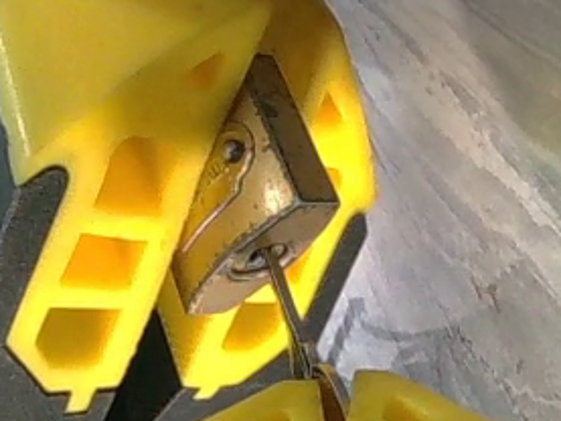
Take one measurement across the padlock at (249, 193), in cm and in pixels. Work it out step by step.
Real size ≈ 1.7 cm
Edges: (204, 174), (324, 226)
Size in pixels = sqrt((324 - 204)^2 + (226 - 174)^2) = 131 px
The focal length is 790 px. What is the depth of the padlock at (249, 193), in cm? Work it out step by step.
Depth = focal length * real size / size in pixels = 790 * 1.7 / 131 = 10.3 cm
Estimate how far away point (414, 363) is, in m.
0.195
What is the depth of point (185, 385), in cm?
11.6
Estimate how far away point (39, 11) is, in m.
0.094
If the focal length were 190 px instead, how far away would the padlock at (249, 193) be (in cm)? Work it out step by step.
Depth = focal length * real size / size in pixels = 190 * 1.7 / 131 = 2.5 cm
